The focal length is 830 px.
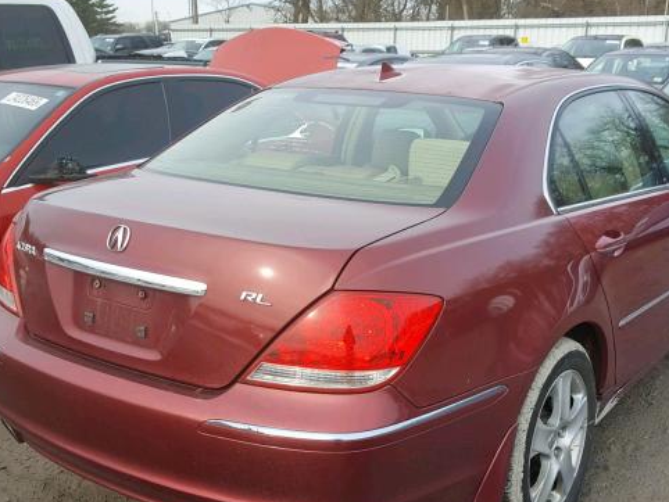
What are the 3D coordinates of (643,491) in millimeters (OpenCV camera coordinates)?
(1176, 917, 3105)

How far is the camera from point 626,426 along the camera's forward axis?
366 cm

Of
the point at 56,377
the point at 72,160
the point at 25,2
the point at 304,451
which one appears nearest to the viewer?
the point at 304,451

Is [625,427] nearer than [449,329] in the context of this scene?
No

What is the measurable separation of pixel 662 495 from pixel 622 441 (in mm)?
455

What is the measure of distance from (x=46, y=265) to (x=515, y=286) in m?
1.41

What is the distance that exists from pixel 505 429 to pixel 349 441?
0.61m

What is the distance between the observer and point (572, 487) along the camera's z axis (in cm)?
292

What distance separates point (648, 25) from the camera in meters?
31.3

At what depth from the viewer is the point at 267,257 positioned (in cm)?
216

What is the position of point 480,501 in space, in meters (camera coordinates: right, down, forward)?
(0.43, 0.74, 2.42)

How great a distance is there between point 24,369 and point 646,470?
2363 mm

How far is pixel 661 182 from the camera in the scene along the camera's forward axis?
3.57 meters

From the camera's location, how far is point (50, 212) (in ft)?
8.52

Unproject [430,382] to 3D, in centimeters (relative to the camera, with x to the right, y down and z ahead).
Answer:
(25, 34, 215)

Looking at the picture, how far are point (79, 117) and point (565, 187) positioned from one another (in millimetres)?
2771

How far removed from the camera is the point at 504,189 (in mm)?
2610

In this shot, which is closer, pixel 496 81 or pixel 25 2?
pixel 496 81

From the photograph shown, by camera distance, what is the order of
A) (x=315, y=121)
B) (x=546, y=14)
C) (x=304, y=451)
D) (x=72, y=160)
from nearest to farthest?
(x=304, y=451), (x=315, y=121), (x=72, y=160), (x=546, y=14)

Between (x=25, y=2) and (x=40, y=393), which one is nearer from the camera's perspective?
(x=40, y=393)

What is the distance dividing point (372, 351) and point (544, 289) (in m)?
0.73

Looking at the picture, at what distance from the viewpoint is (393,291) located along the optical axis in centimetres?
212

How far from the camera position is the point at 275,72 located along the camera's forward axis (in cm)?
987
